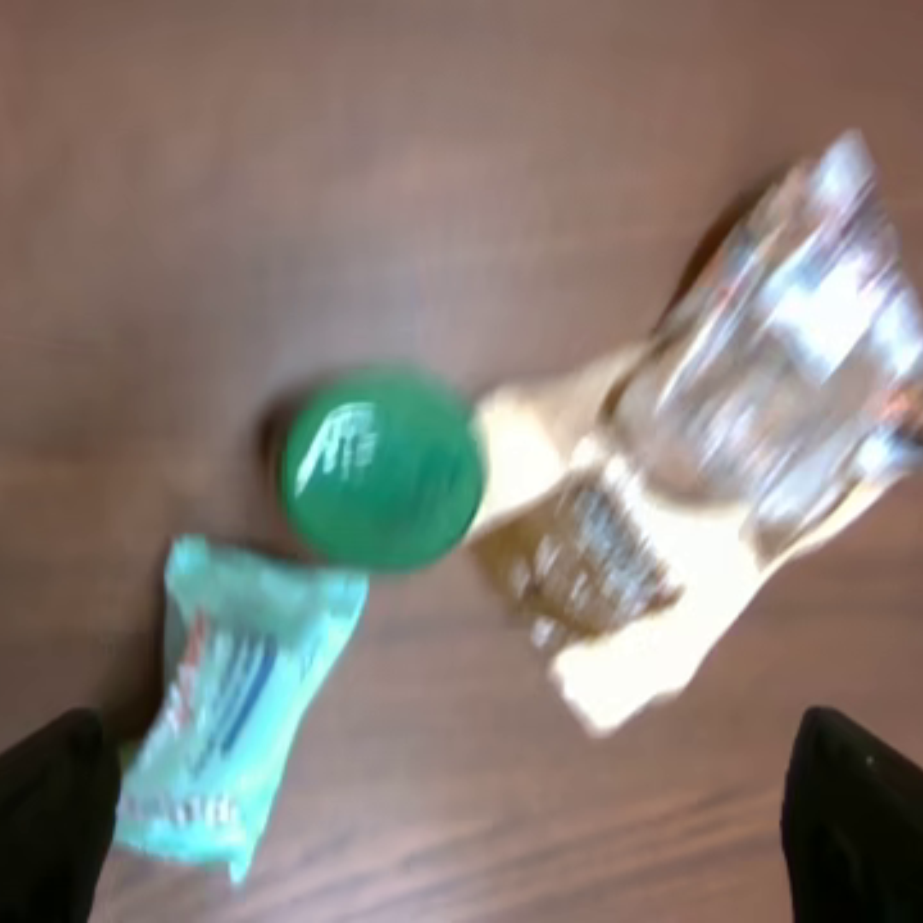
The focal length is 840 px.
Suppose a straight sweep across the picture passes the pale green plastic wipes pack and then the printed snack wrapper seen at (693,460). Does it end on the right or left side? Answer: right
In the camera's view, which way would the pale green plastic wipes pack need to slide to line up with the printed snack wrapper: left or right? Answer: right
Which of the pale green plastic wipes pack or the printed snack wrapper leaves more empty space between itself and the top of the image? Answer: the pale green plastic wipes pack
